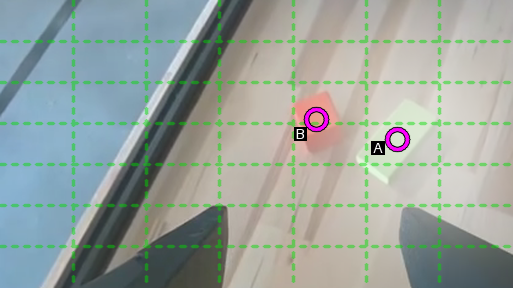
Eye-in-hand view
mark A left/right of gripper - right
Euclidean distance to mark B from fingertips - 18.5 centimeters
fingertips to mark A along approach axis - 17.7 centimeters
